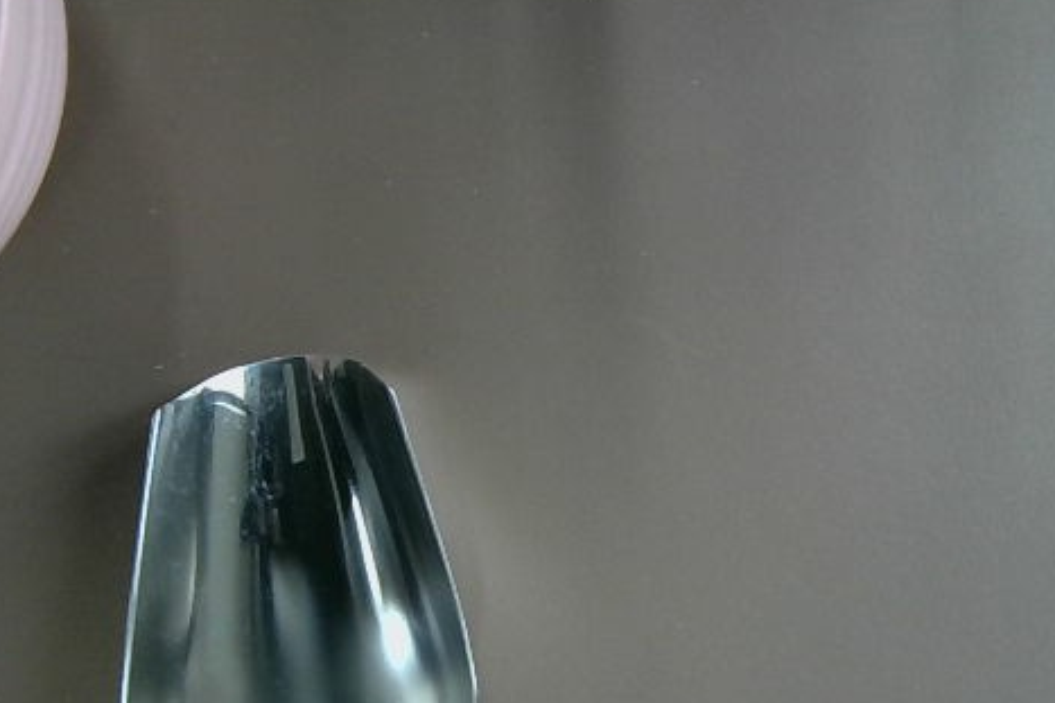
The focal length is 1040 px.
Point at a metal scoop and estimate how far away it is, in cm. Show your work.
Position in the image: (294, 629)
Opposite edges: (126, 637), (473, 660)
Size in the image = √((473 − 126)² + (660 − 637)²) = 348 px
Actual size ≈ 9.6 cm
Depth = focal length × actual size ÷ size in the image = 1040 × 9.6 ÷ 348 = 28.7 cm
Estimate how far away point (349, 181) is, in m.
0.314
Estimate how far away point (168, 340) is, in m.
0.317
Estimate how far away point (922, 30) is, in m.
0.310
